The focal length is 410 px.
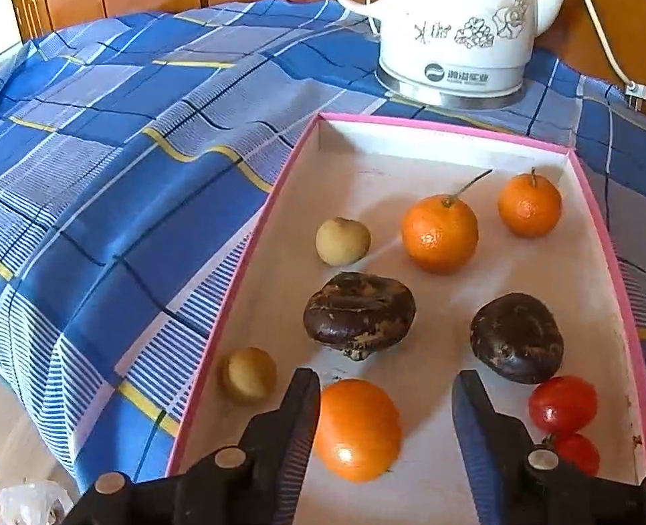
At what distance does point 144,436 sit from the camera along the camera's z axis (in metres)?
0.17

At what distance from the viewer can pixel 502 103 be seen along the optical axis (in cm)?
34.1

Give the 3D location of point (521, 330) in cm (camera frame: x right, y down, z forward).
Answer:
(8.4, 2.9, 16.0)

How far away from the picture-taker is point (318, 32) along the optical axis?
0.44 meters

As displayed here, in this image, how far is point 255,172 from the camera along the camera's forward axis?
0.913 ft

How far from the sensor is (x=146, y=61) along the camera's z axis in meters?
0.47

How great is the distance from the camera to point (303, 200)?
25.1 cm

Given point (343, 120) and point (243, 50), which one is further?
point (243, 50)

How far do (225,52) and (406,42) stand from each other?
0.824ft

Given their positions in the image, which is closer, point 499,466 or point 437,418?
point 499,466

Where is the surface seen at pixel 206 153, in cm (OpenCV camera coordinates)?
(-8.5, -7.7, 27.9)

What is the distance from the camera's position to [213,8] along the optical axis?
0.59 m

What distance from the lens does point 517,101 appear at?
0.35m

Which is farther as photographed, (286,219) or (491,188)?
(491,188)

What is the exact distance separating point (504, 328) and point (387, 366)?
0.06 metres

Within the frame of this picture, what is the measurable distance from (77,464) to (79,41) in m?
0.70

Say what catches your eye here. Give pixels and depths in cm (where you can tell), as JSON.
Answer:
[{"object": "white ceramic kettle", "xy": [457, 13], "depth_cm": 27.7}, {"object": "orange tomato", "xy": [357, 429], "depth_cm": 13.7}, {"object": "plastic bag", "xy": [27, 518]}, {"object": "pink-rimmed white tray", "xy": [621, 274]}]

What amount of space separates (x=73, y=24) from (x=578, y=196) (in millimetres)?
1270
